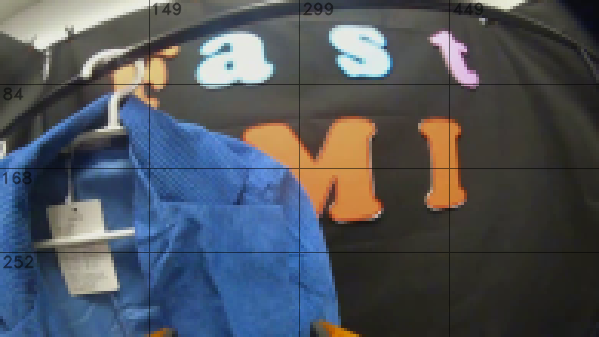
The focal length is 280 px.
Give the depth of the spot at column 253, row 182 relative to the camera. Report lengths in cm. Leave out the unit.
24.3
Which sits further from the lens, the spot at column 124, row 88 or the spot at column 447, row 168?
spot at column 447, row 168
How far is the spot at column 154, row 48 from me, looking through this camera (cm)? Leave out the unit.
19.9
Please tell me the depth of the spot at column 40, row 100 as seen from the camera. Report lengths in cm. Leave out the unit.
21.8
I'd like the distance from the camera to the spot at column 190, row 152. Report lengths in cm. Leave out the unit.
21.3
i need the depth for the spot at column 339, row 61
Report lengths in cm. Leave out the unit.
83.5
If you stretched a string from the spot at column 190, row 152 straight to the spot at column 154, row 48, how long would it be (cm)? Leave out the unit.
11.4
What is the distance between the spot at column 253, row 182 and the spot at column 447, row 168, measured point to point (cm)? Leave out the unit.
79.4
